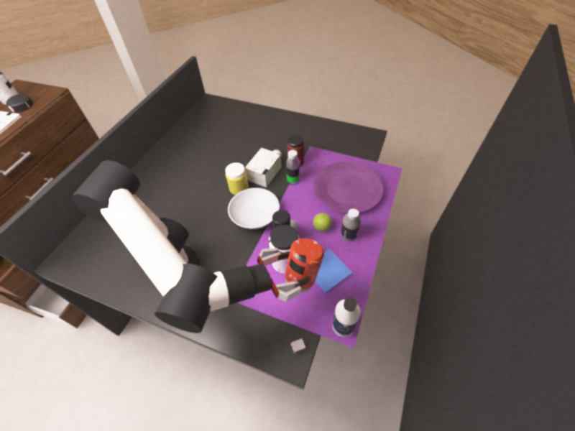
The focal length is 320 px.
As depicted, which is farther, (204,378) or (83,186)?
(204,378)

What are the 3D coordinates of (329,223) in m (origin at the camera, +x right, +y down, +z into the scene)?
(0.133, 0.024, 1.024)

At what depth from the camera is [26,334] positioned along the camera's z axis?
4.931 feet

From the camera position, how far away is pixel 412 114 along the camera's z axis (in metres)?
2.404

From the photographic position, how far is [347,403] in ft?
4.235

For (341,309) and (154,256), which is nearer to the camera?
(154,256)

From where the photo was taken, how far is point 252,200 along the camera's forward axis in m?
1.130

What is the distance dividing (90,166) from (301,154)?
0.722 m

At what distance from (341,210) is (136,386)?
3.690ft

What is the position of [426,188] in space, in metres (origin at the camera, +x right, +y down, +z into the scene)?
(0.841, -0.163, 1.961)

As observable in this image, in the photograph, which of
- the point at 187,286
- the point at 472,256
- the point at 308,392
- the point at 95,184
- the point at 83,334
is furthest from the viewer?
the point at 83,334

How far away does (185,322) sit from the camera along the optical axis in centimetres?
61.3

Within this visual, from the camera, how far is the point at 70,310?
1441 millimetres

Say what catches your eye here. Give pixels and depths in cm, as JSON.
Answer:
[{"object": "box", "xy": [263, 167], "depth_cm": 115.5}, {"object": "bottle", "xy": [292, 168], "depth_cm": 111.6}, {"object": "jar", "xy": [236, 178], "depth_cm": 110.0}]

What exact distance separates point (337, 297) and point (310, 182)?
1.479 feet

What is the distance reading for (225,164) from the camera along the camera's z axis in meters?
1.265

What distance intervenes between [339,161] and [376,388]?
92.7 centimetres

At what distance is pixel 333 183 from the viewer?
118.0 centimetres
